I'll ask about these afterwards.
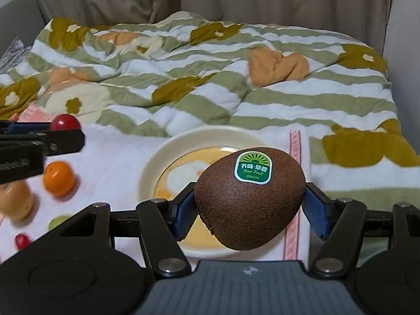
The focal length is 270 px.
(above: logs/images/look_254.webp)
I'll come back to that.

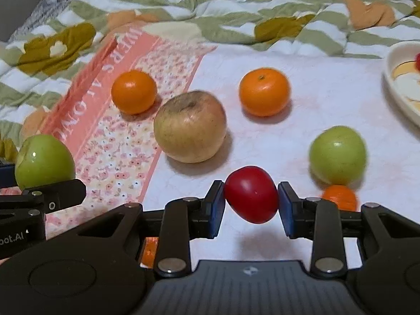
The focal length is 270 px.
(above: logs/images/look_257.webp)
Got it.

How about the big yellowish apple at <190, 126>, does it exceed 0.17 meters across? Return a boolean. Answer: False
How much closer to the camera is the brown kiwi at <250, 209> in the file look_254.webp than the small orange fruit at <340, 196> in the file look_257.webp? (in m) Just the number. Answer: 0.093
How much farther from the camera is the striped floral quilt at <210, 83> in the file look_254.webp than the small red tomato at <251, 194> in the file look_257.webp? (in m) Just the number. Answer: 0.672
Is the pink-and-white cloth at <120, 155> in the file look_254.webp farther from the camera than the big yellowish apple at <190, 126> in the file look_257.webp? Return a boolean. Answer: True
